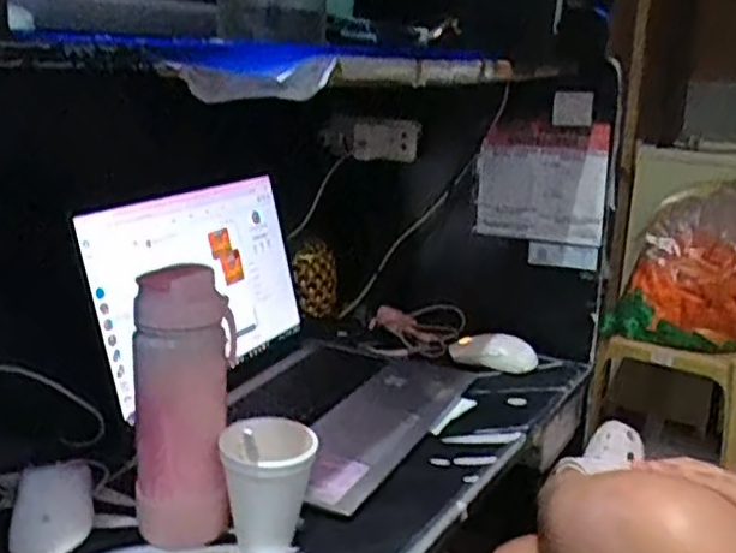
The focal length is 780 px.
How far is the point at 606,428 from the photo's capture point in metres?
1.050

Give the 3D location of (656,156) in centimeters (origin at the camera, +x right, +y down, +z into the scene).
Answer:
(83.9, -34.8, 227.8)

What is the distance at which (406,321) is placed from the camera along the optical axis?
1.112m

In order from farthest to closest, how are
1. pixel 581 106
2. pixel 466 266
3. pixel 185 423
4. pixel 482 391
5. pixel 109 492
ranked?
pixel 466 266, pixel 581 106, pixel 482 391, pixel 109 492, pixel 185 423

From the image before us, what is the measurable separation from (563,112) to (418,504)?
594 mm

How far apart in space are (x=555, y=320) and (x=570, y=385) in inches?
9.31

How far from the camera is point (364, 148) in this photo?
114.4 cm

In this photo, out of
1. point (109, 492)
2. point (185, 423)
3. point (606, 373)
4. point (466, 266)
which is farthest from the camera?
point (606, 373)

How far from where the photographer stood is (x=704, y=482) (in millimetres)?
630

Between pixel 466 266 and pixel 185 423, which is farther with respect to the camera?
pixel 466 266

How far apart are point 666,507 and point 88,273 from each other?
56.6cm

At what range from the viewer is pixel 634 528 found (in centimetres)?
62.8

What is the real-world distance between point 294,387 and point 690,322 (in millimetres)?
1250

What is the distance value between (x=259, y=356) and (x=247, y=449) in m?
0.424

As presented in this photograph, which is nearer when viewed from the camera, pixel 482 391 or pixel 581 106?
pixel 482 391

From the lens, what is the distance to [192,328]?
2.013ft

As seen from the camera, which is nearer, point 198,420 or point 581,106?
point 198,420

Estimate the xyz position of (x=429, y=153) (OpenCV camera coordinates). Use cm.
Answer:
(9.1, -18.3, 116.0)

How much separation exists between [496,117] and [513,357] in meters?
0.336

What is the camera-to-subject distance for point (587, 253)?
40.52 inches

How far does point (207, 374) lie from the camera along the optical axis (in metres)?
0.627

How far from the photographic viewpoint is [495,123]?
1095mm

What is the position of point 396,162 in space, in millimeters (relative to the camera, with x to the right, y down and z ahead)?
(43, -169, 1166)
